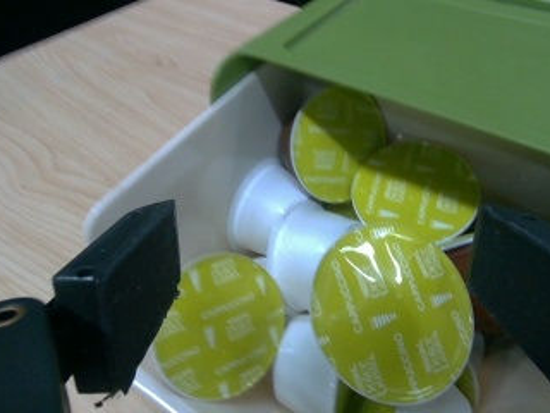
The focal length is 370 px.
the spot at pixel column 449, row 45 z distance from camera	15.1 centimetres
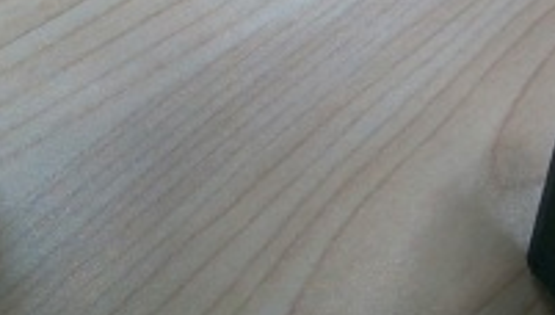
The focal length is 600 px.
the spot at pixel column 550, row 84 z distance from camera	11.9 centimetres
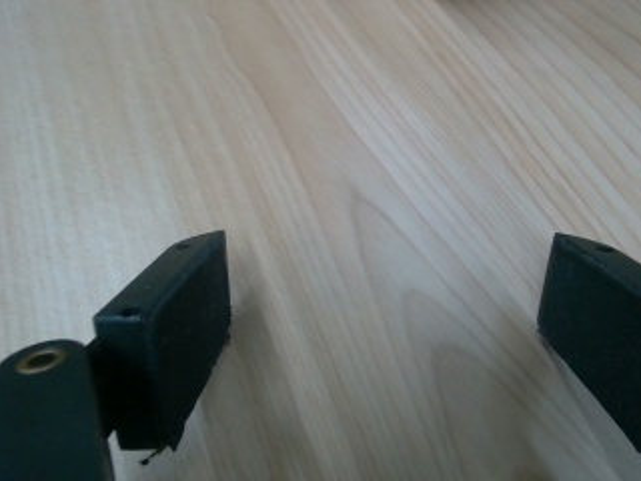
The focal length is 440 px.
the spot at pixel column 533, row 131 z distance from camera	13.3 centimetres
